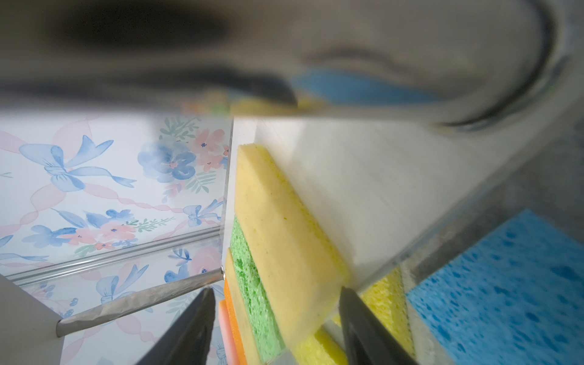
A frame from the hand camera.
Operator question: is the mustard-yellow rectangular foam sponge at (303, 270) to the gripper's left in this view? No
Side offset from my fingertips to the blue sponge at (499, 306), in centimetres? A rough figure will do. 10 cm to the right
